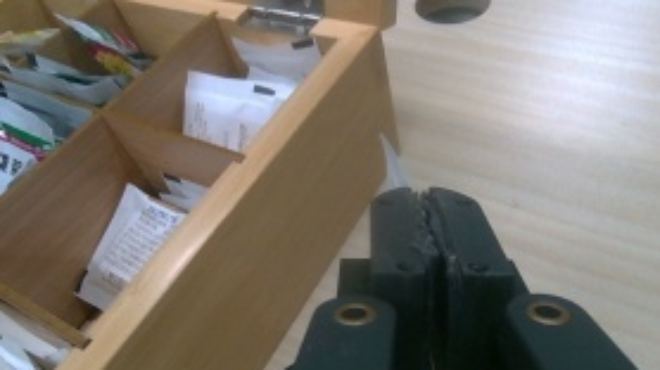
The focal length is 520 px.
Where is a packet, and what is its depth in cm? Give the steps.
Pixel: (143, 224)
Opposite edges: (98, 305), (156, 199)
Size in the image = √((156 - 98)² + (305 - 199)²) = 121 px
Actual size ≈ 4.6 cm
Distance = focal length × actual size / size in the image = 520 × 4.6 / 121 = 19.8 cm
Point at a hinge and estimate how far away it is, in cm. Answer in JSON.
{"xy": [286, 10], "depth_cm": 22.3}
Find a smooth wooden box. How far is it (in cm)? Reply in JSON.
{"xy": [195, 323], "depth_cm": 15.7}
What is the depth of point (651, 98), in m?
0.262
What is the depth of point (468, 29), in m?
0.321
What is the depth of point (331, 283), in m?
0.220
